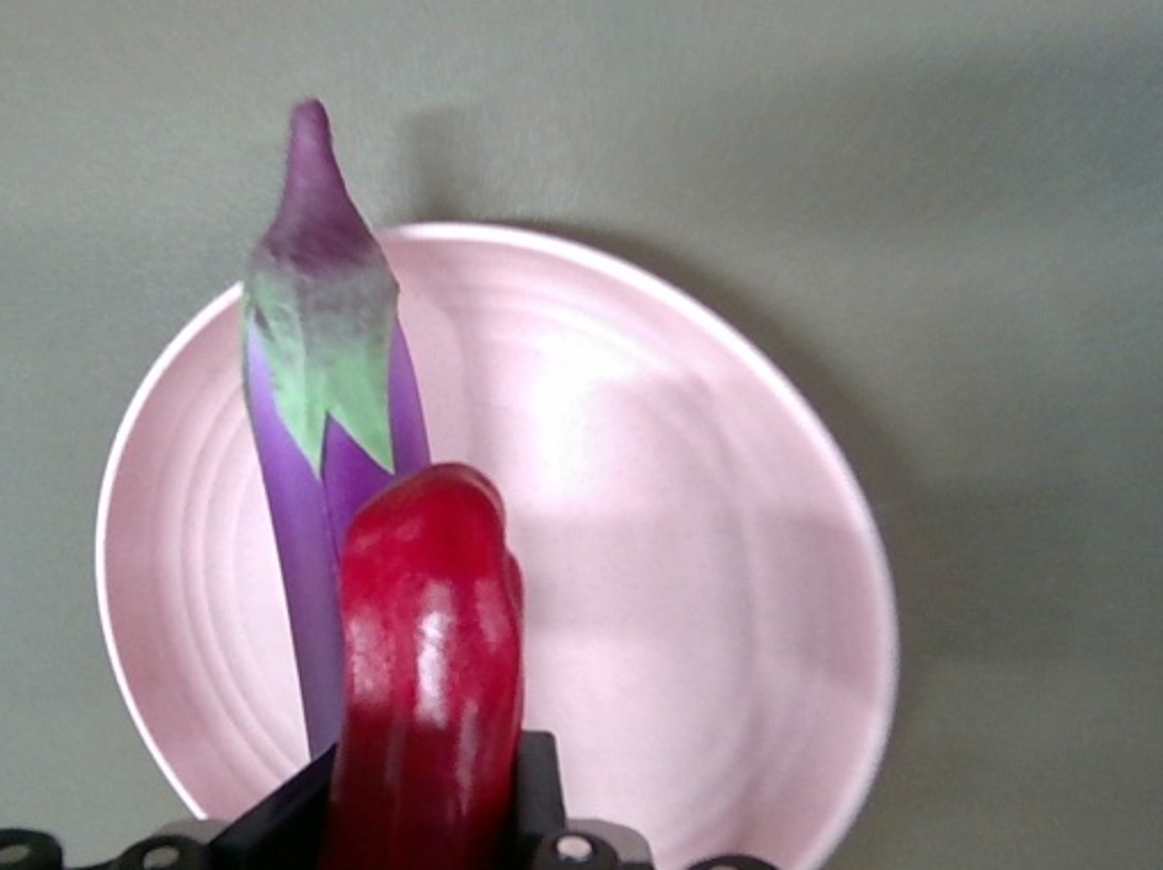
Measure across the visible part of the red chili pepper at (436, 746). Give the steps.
True size ≈ 2.6 cm
Edge pixels: (340, 737), (515, 755)
Apparent size = √((515 − 340)² + (755 − 737)²) = 176 px
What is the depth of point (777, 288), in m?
0.199
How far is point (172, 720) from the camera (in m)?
0.250
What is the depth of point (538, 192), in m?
0.206
